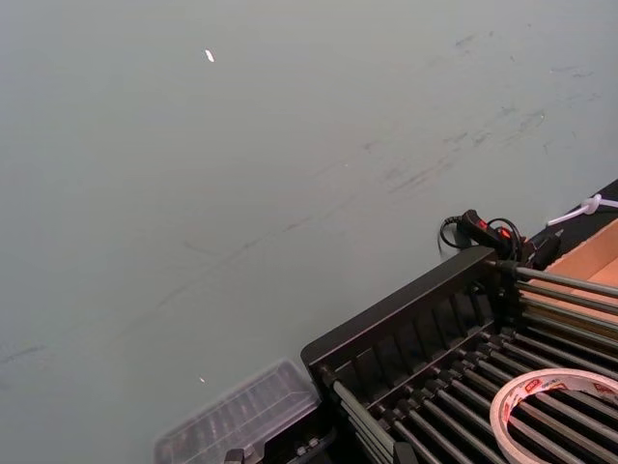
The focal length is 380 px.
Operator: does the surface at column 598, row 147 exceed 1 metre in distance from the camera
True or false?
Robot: False
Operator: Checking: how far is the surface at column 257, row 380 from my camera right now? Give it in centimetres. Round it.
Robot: Approximately 45 centimetres
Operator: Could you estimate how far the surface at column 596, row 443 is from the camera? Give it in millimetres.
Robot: Approximately 266 millimetres
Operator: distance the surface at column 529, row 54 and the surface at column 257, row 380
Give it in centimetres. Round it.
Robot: Approximately 55 centimetres
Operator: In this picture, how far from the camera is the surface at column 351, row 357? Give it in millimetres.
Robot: Approximately 379 millimetres
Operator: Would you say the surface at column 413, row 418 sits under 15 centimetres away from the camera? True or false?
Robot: False
